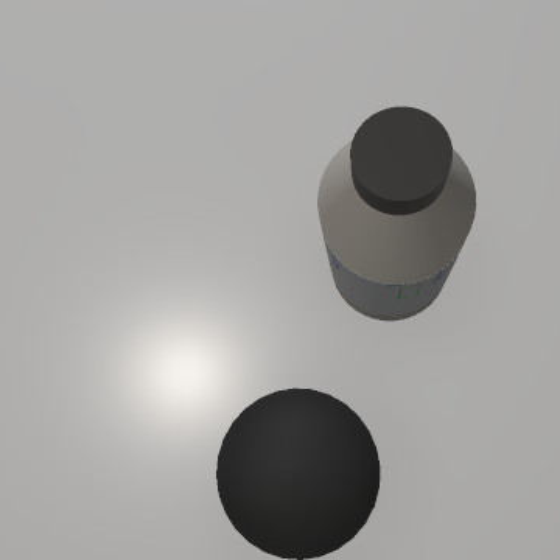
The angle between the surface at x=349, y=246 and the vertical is 29 degrees.
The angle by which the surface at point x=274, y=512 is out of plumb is 65 degrees.
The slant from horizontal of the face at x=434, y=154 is 0 degrees.
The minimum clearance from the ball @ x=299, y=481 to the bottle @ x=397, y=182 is 42 millimeters.
